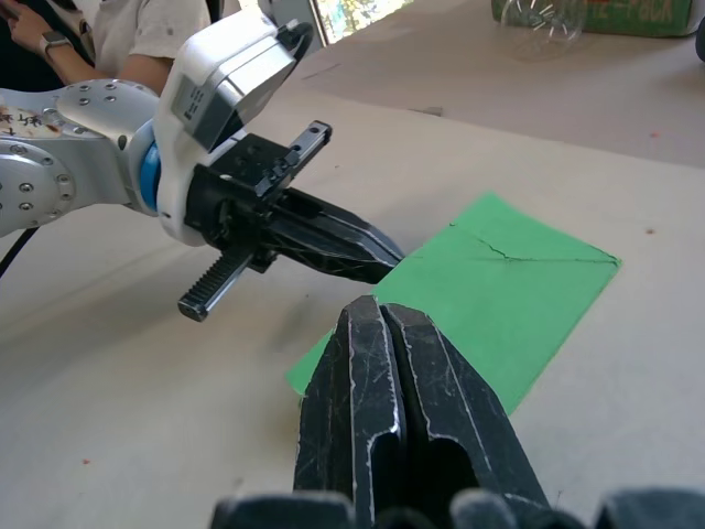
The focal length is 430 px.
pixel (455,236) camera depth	0.21 m
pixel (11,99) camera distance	0.21 m
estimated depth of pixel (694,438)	0.14 m
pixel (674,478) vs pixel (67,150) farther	pixel (67,150)
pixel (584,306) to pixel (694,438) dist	0.06 m
